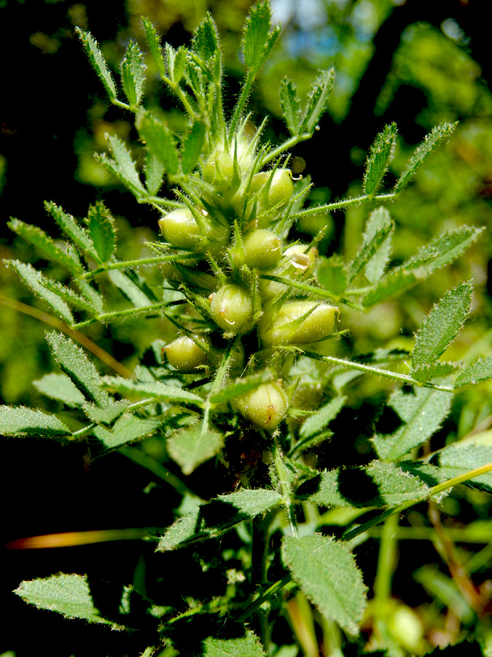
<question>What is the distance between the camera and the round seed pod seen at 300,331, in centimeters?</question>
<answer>It's about 8.2 cm away.</answer>
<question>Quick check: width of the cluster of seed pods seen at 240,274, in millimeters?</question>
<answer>Maybe 18 mm.</answer>
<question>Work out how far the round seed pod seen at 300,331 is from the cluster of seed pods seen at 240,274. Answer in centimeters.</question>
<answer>Just about 1.1 cm.</answer>
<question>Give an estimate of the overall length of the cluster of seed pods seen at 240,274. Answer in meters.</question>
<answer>About 0.036 m, I think.</answer>
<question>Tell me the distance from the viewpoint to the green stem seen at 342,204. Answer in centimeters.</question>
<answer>I'd say 7.9 cm.</answer>
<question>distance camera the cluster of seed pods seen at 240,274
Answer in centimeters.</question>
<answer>I'd estimate 8.0 cm.</answer>
